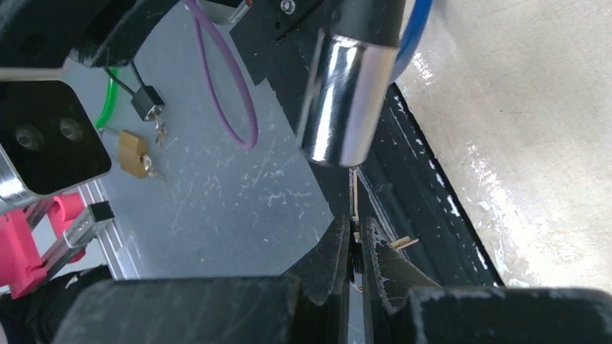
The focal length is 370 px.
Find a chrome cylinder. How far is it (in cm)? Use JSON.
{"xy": [351, 68], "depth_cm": 10.3}
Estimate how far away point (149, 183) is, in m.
0.502
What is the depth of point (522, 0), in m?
0.246
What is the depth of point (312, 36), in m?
0.331
